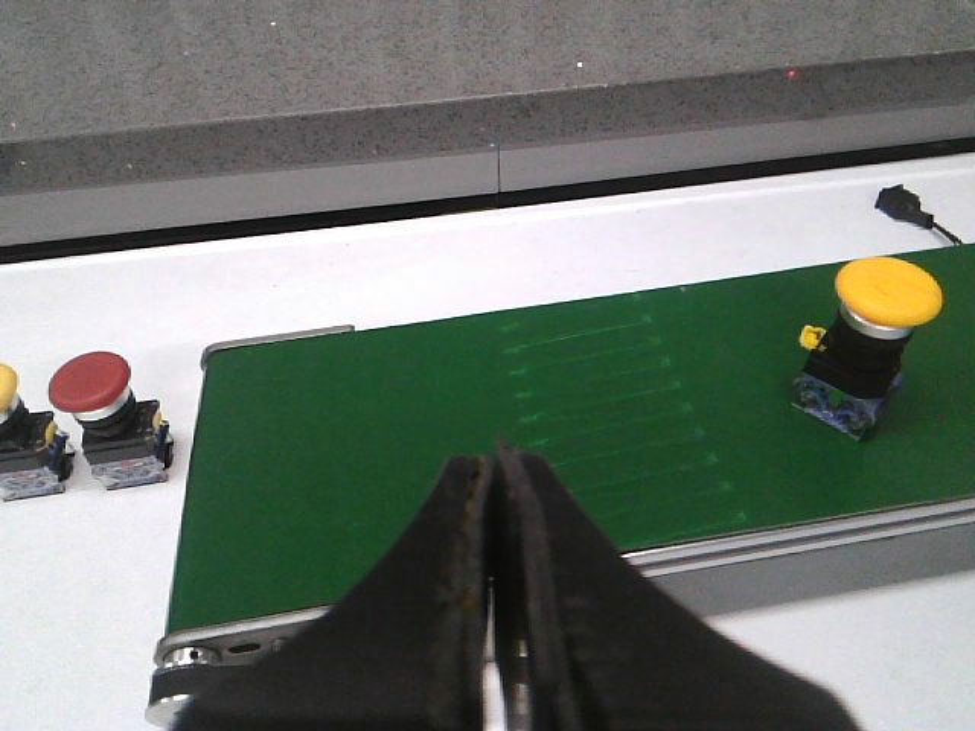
[request] Sorting the red button at (89, 381) and the yellow button at (891, 293) by pixel x in descending order, which comes first, the yellow button at (891, 293) or the red button at (89, 381)?
a: the yellow button
b: the red button
[reply] a
[request] In which direction, rightward or leftward from the camera, would a sideways sweep of the red button at (89, 381) bring it into contact with the yellow button at (891, 293)?
a: leftward
b: rightward
[reply] b
